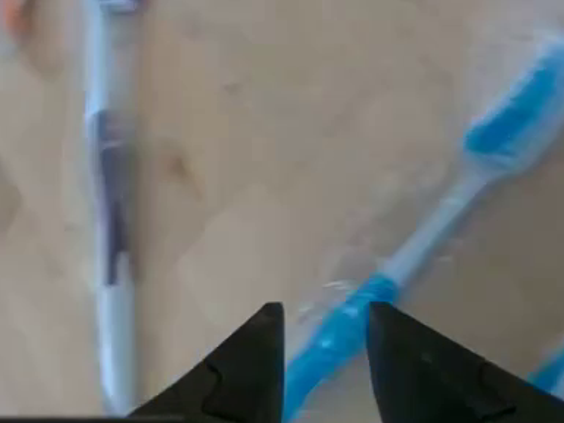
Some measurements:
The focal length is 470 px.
Along the approach axis only, how far from the fingertips to the blue toothbrush at (x=450, y=215) in m? Tell me briefly. About 0.011 meters.
To get the tool pointing straight at the blue toothbrush at (x=450, y=215), which way do I go and by how much in m? Tell me briefly. 0.030 meters to the right and 0.022 meters up.
